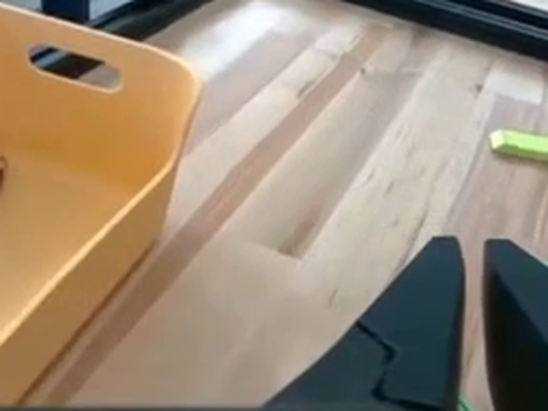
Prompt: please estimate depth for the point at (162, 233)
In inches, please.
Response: ~13.5 inches

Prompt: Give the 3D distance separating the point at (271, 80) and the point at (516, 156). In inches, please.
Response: ~6.7 inches

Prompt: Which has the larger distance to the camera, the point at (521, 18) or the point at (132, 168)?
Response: the point at (521, 18)

